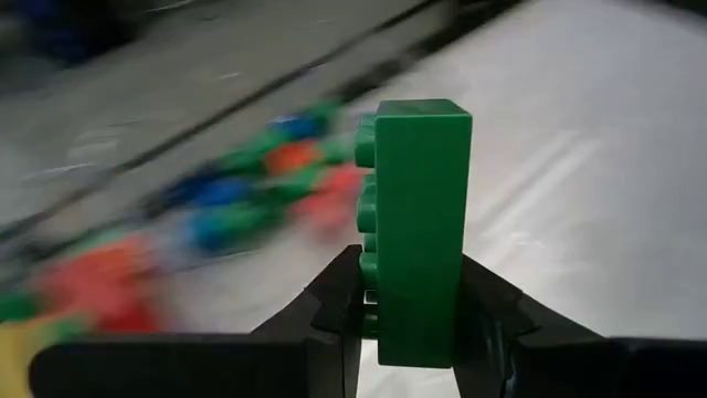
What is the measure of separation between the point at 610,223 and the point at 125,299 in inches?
16.20

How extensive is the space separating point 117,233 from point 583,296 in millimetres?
423

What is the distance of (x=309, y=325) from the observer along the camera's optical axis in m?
0.06

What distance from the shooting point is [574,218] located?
1.070ft

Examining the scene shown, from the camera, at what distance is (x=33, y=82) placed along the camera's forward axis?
2.02 m

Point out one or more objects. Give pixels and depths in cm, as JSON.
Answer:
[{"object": "long green block", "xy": [420, 221], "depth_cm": 7.6}]

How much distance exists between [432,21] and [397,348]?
1.771ft

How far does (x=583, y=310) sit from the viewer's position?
0.913 feet

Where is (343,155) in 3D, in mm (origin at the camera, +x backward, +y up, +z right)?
(-355, 47, -14)

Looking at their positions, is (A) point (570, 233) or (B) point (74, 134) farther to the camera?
(B) point (74, 134)

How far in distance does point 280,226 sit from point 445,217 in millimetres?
285

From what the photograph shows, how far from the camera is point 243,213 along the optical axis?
1.074ft

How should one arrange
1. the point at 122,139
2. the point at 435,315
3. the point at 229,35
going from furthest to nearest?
the point at 229,35
the point at 122,139
the point at 435,315

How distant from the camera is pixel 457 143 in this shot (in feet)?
0.23

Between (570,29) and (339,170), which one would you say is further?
(570,29)

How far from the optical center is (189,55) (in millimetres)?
2029

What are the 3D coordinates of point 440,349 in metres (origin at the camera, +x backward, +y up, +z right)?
(-0.086, -0.035, 0.020)

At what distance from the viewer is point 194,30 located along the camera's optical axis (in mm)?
2187
